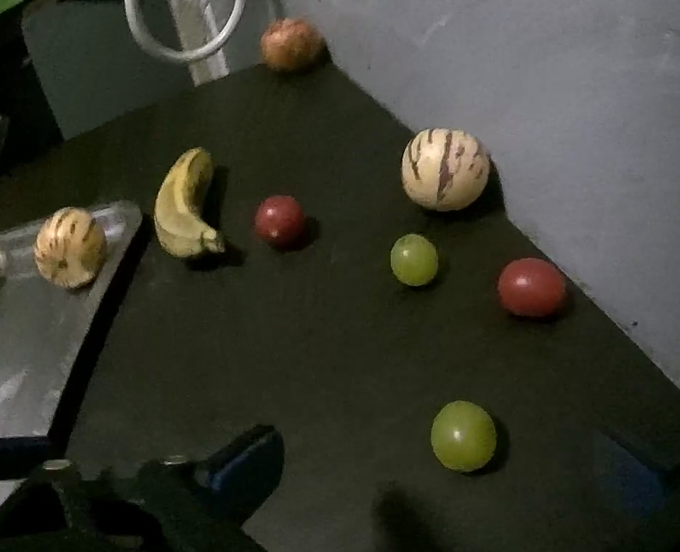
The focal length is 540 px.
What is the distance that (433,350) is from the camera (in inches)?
9.94

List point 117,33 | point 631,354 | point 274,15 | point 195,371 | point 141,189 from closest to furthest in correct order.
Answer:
1. point 631,354
2. point 195,371
3. point 141,189
4. point 274,15
5. point 117,33

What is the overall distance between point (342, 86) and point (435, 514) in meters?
0.421

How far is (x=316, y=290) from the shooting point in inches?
11.84

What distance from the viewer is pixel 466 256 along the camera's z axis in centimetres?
29.4

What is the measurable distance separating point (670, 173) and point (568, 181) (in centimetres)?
7.1

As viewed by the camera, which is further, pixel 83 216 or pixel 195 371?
pixel 83 216

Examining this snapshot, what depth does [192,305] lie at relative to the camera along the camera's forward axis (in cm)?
31.5

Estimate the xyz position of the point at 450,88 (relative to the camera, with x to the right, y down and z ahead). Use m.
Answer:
(0.067, -0.120, 0.328)

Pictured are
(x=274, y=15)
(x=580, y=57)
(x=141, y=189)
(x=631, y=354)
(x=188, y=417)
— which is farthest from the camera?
(x=274, y=15)

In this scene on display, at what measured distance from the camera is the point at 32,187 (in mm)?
520

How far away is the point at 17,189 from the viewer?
0.526 m

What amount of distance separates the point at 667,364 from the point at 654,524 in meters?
0.180

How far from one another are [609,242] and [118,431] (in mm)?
261

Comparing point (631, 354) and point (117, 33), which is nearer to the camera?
point (631, 354)

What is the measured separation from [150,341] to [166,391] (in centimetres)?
4.3

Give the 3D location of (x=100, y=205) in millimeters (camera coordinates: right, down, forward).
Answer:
(-196, -58, 409)

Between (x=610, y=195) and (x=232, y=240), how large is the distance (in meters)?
0.234

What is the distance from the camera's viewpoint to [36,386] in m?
0.294

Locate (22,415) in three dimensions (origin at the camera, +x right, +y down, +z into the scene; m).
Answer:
(-0.195, 0.078, 0.279)

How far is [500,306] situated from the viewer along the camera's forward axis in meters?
0.263

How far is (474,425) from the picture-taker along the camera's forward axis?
0.194 meters

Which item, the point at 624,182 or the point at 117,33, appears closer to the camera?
the point at 624,182
